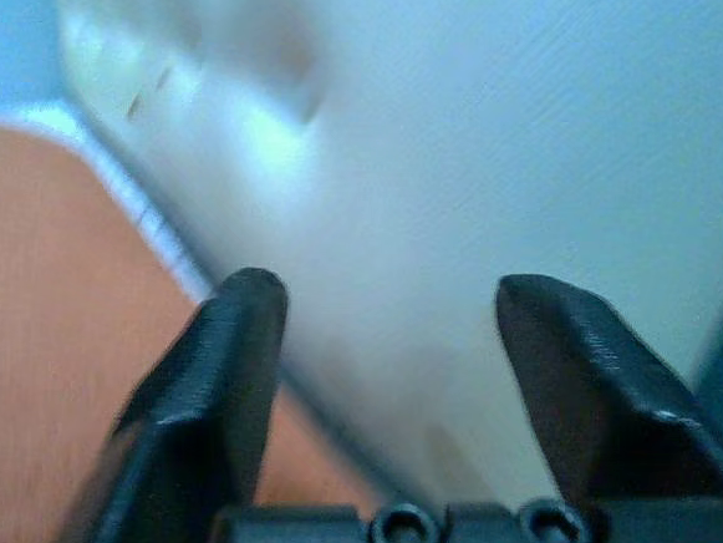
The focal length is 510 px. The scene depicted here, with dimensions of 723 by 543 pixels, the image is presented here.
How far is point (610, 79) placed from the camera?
0.11m

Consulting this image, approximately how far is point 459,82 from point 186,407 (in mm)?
117

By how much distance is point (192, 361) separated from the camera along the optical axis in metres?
0.07

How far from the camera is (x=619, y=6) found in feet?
0.36

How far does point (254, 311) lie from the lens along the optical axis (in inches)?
3.11

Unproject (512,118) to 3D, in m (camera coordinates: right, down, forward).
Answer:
(0.040, -0.040, 0.132)

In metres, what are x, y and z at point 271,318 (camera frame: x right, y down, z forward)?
(-0.015, 0.008, 0.085)

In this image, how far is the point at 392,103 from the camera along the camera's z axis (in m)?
0.16

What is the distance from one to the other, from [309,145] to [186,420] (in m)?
0.17

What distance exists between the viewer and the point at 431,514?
0.204ft

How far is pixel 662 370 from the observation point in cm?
6.7

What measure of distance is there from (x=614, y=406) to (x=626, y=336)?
0.01 m

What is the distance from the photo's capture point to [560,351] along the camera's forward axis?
7.5 centimetres

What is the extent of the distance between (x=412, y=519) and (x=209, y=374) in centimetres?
3.1

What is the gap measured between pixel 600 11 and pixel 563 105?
0.02m

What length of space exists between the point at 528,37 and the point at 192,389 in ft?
0.38

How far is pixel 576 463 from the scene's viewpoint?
72mm

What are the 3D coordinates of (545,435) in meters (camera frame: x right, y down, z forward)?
(0.030, 0.026, 0.082)
